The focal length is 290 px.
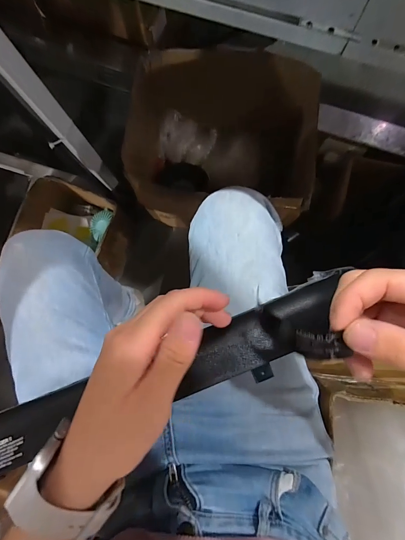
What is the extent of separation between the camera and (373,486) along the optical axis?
1.369ft

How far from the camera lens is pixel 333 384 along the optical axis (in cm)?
43.4

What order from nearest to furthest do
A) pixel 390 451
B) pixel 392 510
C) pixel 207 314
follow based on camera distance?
pixel 207 314 < pixel 392 510 < pixel 390 451

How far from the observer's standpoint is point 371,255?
0.848m

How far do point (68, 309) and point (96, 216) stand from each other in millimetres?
592

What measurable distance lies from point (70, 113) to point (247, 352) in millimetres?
1017

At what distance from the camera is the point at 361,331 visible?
15.9cm

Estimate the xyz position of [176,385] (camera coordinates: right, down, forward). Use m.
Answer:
(-0.015, 0.067, 0.171)

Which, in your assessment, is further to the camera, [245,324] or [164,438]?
[164,438]

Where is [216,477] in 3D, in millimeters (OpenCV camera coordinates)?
(15, 212, 301)

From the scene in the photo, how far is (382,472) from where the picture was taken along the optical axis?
41.8 cm

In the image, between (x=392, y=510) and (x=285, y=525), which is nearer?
(x=285, y=525)

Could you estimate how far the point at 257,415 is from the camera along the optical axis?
341mm

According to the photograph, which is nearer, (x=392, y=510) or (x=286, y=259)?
(x=392, y=510)

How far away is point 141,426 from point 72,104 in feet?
3.440

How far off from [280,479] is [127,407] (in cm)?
23.1

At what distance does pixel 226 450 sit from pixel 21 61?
0.573m

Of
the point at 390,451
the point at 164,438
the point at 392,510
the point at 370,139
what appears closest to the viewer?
the point at 164,438

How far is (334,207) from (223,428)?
71.7cm

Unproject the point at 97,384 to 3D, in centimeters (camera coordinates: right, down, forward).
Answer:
(-6.3, 6.8, 17.6)

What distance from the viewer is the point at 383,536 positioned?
376 mm

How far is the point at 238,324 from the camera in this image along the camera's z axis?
236 mm

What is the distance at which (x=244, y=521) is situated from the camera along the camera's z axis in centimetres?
27.8
